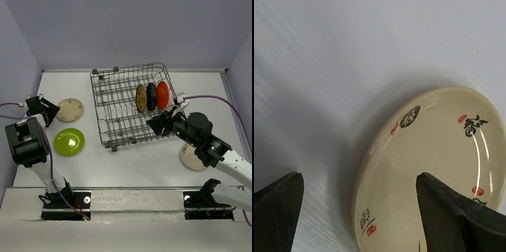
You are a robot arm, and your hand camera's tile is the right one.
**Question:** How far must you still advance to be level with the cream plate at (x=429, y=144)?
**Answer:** 4.1cm

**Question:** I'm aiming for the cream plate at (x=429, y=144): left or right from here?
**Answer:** right

